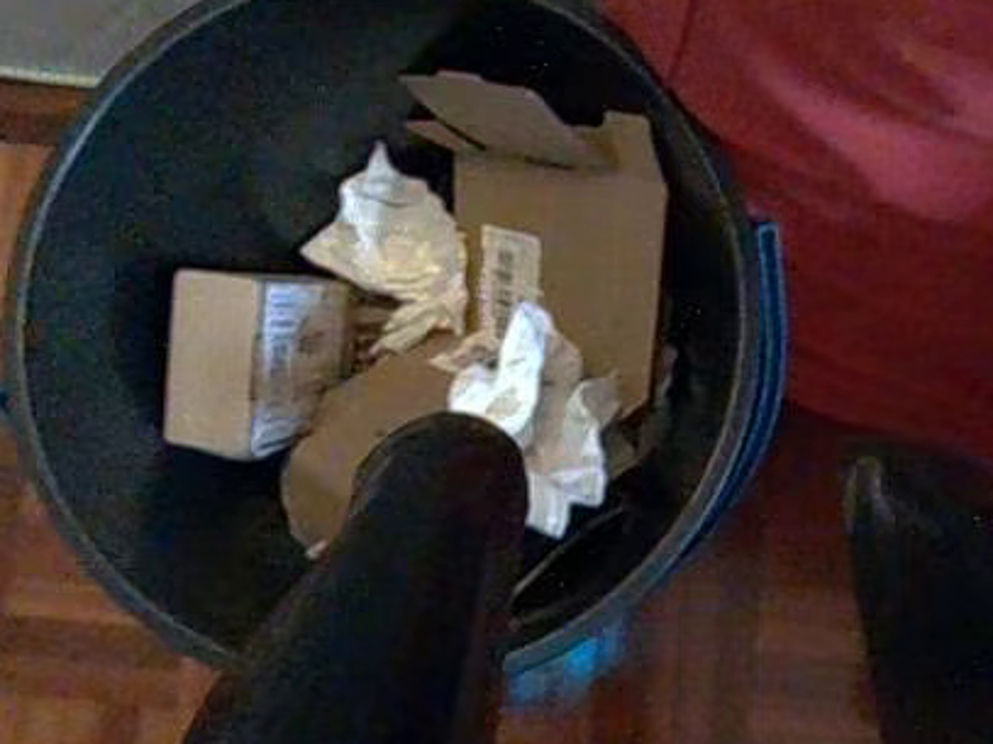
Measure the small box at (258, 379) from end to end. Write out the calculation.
Actual size ~ 8.5 cm
Opposite edges: (253, 458), (265, 276)
Apparent size = sqrt((265 - 253)**2 + (458 - 276)**2) = 182 px
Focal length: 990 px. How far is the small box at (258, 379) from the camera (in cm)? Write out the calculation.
Distance from the camera = focal length * actual size / apparent size = 990 * 8.5 / 182 = 46.2 cm
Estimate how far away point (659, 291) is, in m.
0.450
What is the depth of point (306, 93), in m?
0.453
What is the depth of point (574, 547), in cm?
44.4
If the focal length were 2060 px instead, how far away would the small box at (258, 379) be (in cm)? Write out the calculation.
Distance from the camera = focal length * actual size / apparent size = 2060 * 8.5 / 182 = 96.2 cm
